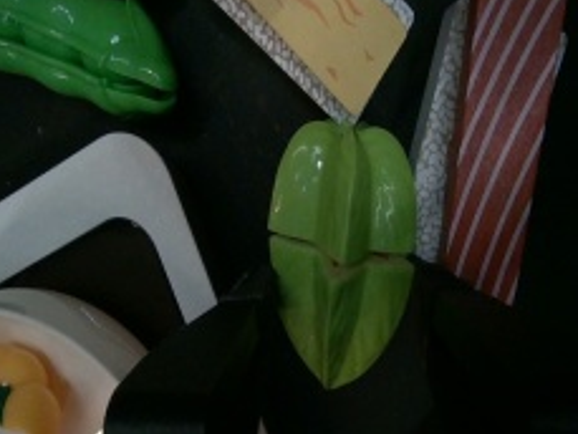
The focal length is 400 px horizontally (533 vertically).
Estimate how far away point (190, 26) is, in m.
0.150
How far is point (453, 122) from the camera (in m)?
0.132
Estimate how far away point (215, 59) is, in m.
0.151
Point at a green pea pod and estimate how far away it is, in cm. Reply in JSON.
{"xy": [59, 31], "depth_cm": 13.4}
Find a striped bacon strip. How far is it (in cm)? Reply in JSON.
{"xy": [516, 36], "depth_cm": 11.8}
